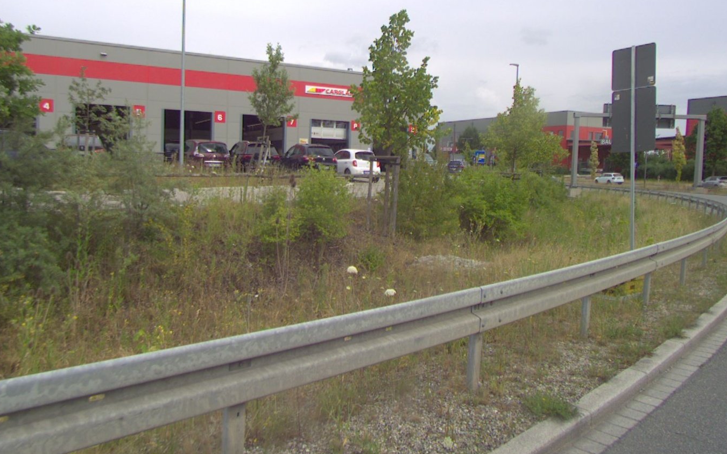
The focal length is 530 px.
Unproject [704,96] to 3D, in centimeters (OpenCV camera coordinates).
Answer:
(4911, -1840, 8028)

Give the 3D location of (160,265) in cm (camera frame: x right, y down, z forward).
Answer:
(-364, 66, 937)

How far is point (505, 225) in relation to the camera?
18532 millimetres

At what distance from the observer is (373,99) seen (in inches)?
482

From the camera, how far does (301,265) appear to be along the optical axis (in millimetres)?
11181

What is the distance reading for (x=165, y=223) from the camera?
10.4 meters

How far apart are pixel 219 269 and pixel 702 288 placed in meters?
7.45

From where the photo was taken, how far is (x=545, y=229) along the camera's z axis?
21.0 metres

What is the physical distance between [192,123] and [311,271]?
31960 mm

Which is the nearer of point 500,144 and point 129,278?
point 129,278

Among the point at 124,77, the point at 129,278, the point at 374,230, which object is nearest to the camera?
the point at 129,278

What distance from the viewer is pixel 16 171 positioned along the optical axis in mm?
8040

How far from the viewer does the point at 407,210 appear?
44.9ft

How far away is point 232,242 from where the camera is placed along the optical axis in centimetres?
1084

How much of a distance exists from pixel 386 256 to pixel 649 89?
5.90 metres

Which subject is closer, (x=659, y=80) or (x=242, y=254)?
(x=659, y=80)

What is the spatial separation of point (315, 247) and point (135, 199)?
13.6 feet

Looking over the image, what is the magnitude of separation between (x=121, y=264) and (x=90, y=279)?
56cm

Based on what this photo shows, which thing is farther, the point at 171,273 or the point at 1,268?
the point at 171,273

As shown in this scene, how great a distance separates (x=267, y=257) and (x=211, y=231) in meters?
1.30

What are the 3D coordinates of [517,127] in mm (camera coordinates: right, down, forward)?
(5805, -3658, 20524)

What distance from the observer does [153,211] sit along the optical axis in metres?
8.84

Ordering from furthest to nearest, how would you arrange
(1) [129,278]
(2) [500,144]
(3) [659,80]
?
1. (2) [500,144]
2. (1) [129,278]
3. (3) [659,80]
